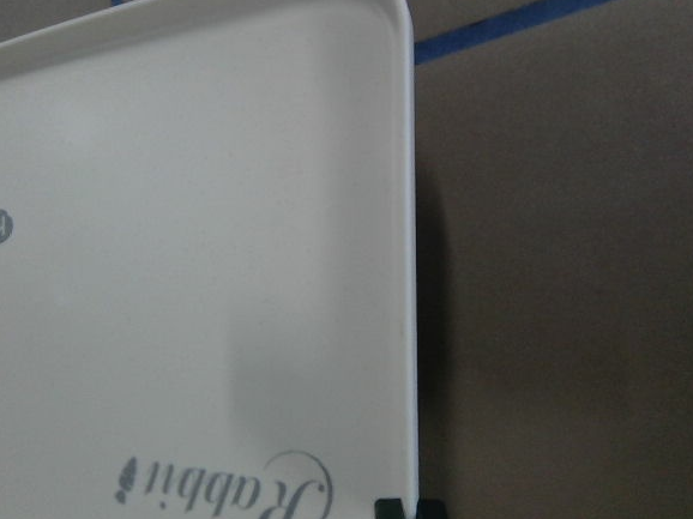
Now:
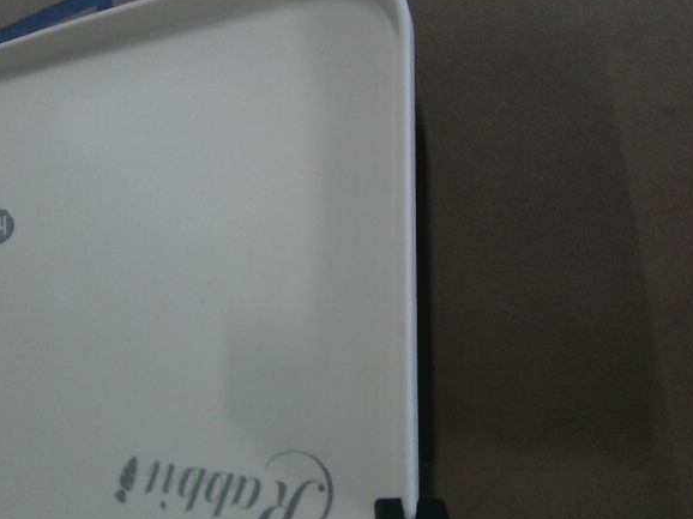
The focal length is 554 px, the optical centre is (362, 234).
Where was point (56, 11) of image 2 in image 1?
hidden
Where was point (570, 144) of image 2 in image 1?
[516, 312]
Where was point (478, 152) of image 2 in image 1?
[443, 313]
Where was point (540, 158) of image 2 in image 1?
[493, 322]
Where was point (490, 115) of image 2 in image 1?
[452, 283]
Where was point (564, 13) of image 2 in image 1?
[507, 203]
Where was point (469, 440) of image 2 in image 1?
out of view
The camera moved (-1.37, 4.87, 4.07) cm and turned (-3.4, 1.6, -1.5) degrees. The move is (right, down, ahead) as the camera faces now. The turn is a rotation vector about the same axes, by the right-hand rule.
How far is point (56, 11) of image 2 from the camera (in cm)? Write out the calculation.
Same point in image 1: hidden, so can't triangulate
Depth by eye ≈ 29.0 cm
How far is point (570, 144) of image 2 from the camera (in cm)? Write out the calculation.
Same point in image 1: (516, 312)
Lens distortion: small
Without the rotation = (516, 312) rotated by (3.4, -1.6, 1.5) degrees = (497, 282)
Disparity in y = 282 - 144 = 138 px
Pixels from centre = 282 - 234 = 48 px
Depth = (focal length · move down - pixels from centre · move ahead) / disparity = (554 · 4.87 - 48 · 4.07) / 138 = (2697.98 - 195.36) / 138 = 2502.62 / 138 = 18.1 cm
